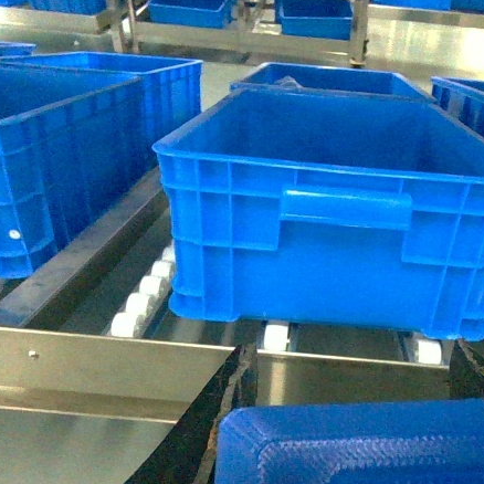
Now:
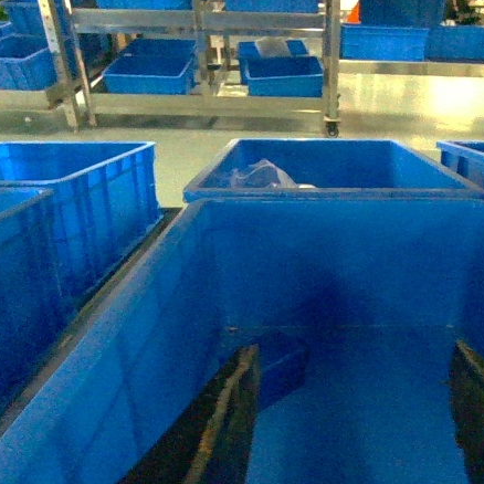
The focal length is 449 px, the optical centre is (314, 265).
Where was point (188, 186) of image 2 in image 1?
[233, 81]
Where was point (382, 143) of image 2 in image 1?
[385, 74]
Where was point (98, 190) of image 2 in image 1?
[165, 87]
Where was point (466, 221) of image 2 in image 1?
[420, 118]
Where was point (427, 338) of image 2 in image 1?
hidden
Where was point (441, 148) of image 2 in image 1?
[433, 82]
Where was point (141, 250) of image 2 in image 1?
hidden
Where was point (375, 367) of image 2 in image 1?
hidden
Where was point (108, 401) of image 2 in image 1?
[201, 151]
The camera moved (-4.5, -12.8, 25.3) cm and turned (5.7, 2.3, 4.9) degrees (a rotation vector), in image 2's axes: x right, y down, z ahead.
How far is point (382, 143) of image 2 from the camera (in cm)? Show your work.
Same point in image 1: (385, 74)
Lens distortion: small
With the camera's turn undone = (385, 74) rotated by (-5.7, -2.3, -4.9) degrees = (350, 121)
Parallax in x = 350 - 382 = -32 px
Pixels from centre = 350 - 314 = 36 px
Depth = (focal length · move right - pixels from centre · move ahead) / parallax = (449 · (-4.5) - 36 · 25.3) / (-32) = (-2020.5 - 910.8) / (-32) = -2931.3 / (-32) = 91.6 cm
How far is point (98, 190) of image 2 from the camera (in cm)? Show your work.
Same point in image 1: (165, 87)
Lens distortion: small
With the camera's turn undone = (165, 87) rotated by (-5.7, -2.3, -4.9) degrees = (137, 148)
Parallax in y = 148 - 190 = -42 px
Pixels from centre = 148 - 265 = -117 px
Depth = (focal length · move down - pixels from centre · move ahead) / parallax = (449 · (-12.8) - (-117) · 25.3) / (-42) = (-5747.2 - (-2960.1)) / (-42) = -2787.1 / (-42) = 66.4 cm
